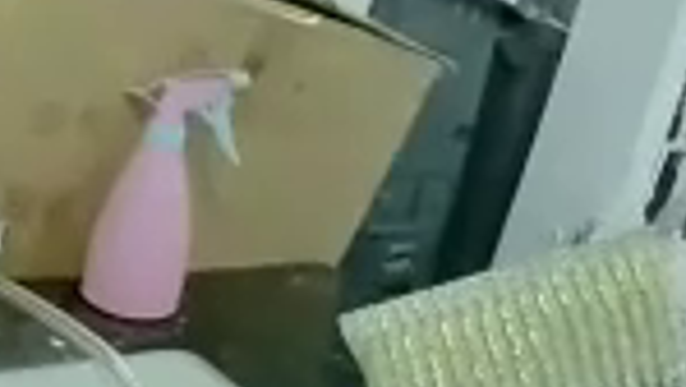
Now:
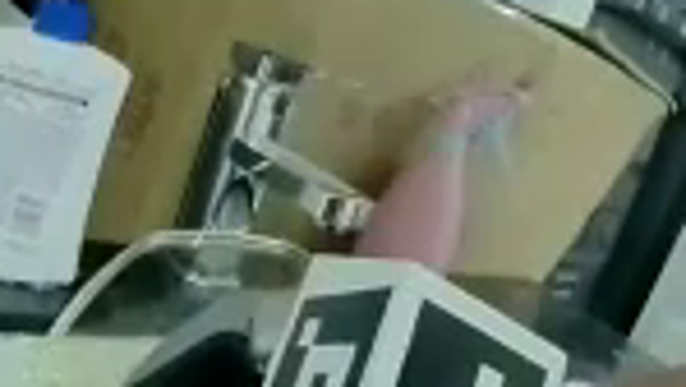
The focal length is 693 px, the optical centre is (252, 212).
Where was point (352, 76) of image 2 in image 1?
[41, 80]
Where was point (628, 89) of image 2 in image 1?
[389, 55]
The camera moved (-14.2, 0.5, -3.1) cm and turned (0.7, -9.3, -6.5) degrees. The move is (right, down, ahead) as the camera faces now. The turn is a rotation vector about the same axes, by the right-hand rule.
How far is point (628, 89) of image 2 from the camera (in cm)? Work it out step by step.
In image 1: (389, 55)
Lens distortion: too large to triangulate
Depth by eye: about 70.4 cm
